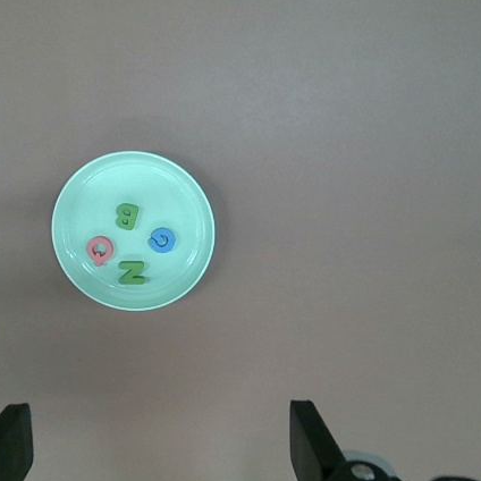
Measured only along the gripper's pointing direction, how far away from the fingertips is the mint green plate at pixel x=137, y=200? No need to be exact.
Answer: Approximately 39 centimetres.
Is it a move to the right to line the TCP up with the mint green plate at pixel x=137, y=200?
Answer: no
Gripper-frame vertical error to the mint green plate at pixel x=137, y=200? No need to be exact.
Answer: 8 centimetres up.
